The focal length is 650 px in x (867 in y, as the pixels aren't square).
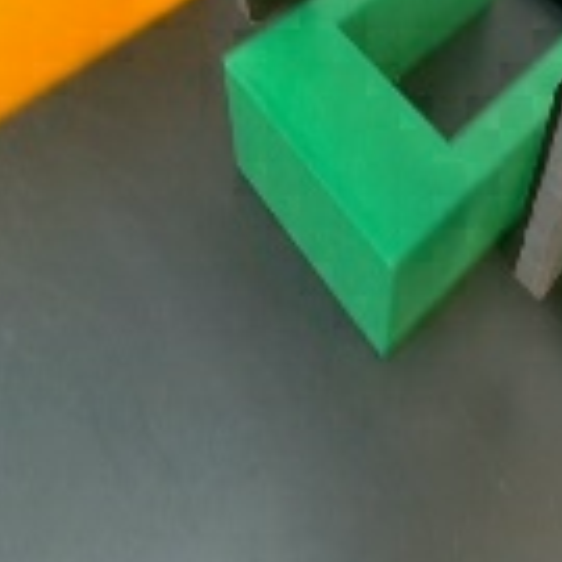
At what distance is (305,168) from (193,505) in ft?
0.199

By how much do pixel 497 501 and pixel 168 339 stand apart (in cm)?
8.2

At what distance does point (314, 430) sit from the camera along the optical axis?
151mm

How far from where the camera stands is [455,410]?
0.151 meters

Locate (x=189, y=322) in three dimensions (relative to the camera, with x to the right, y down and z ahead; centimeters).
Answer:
(-2.2, 0.8, 16.5)

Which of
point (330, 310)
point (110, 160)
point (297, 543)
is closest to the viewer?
point (297, 543)

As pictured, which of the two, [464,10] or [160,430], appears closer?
[160,430]

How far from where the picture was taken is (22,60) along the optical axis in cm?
19.2

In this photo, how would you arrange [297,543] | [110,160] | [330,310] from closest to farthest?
[297,543] → [330,310] → [110,160]

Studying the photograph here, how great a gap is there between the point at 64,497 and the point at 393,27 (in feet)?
0.404

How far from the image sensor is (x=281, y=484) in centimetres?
14.7

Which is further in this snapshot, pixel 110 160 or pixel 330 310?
pixel 110 160

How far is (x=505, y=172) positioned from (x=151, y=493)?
0.318 ft

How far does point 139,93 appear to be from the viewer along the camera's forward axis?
0.654 ft

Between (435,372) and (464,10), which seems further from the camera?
(464,10)

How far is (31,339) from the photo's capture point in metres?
0.166

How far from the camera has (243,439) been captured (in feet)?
0.498

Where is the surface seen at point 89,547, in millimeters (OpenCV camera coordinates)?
(-40, 42, 144)

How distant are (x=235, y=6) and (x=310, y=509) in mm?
129

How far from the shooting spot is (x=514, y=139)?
0.145m

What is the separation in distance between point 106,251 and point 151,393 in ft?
0.114

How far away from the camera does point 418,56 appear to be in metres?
0.198

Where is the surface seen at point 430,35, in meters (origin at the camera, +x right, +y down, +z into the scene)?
(0.047, -0.058, 0.197)
